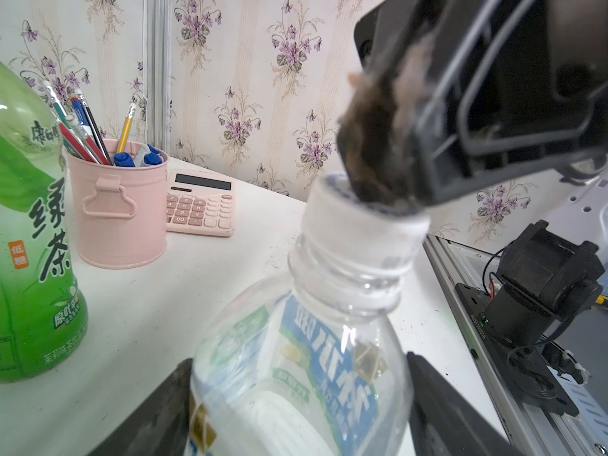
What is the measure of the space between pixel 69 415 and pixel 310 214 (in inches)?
8.68

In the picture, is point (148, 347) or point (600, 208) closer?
point (148, 347)

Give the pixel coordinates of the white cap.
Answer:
(363, 232)

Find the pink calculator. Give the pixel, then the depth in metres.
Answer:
[200,206], 0.427 metres

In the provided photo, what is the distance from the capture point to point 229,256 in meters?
0.366

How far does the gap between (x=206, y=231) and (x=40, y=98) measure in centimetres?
25.3

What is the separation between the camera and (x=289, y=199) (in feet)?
2.008

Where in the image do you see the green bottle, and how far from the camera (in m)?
(11, 221), 0.140 m

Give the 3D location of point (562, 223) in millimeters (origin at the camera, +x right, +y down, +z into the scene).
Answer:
(320, -5, 315)

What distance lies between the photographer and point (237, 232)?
16.69 inches

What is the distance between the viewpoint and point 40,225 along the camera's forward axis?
6.07 inches

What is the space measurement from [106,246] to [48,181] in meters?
0.151

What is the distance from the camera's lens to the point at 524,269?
324 millimetres

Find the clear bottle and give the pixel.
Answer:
(300,375)

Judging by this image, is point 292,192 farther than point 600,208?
Yes

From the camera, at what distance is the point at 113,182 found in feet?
0.811

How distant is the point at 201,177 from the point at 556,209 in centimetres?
55.5

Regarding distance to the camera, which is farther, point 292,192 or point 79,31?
point 292,192

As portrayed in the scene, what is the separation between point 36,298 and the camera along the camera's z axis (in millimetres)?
167

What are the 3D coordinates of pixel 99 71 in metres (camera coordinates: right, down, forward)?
(-0.414, -0.297, 0.514)

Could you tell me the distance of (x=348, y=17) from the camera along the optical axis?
0.539 meters
